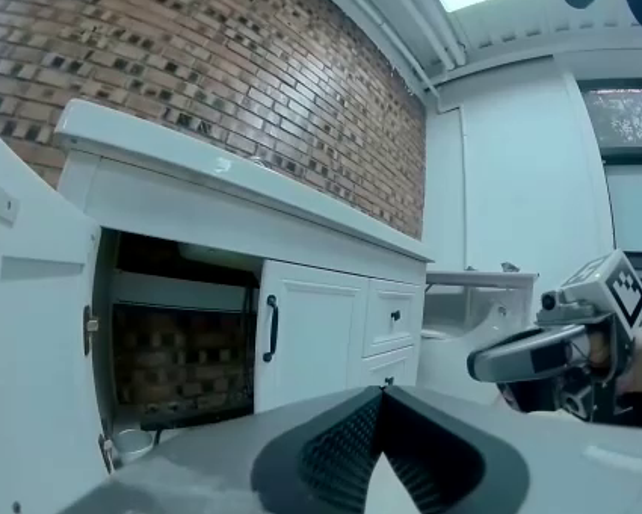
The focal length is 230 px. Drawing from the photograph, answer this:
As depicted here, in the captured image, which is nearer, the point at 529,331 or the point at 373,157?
the point at 529,331

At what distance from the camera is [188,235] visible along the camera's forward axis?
35.1 cm

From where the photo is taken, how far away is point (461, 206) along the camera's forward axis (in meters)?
1.56

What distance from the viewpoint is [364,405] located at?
8.0 centimetres

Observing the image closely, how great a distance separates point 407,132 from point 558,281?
5.304ft

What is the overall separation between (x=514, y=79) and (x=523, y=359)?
8.527 ft

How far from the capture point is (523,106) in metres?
1.25

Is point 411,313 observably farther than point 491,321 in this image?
No

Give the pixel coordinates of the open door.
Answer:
(11, 331)

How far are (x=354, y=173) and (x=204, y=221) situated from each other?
1.05 metres

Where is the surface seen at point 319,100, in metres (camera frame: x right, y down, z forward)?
(-0.037, -0.828, 1.095)

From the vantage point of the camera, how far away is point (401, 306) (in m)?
0.72

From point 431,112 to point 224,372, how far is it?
2.62m

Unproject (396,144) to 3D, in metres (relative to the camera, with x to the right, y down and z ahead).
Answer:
(0.538, -0.857, 1.551)

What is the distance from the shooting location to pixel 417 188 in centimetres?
174.3

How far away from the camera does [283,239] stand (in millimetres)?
459

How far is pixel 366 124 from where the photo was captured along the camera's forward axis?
1.33 m

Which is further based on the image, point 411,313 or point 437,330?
point 437,330
